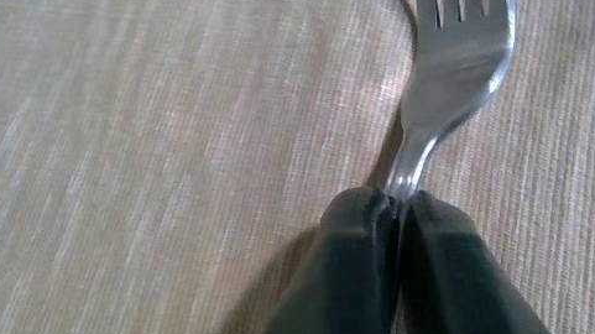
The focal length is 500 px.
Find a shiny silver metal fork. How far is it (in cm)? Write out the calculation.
Location: (466, 34)
Endpoints: (416, 36), (514, 42)
Apparent span = sqrt((514 - 416)**2 + (42 - 36)**2) = 98 px
True span ~ 2.4 cm
Depth = focal length * true span / apparent span = 500 * 2.4 / 98 = 12.2 cm
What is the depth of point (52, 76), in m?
0.146
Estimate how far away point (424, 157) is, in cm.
11.8
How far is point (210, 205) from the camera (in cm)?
12.3
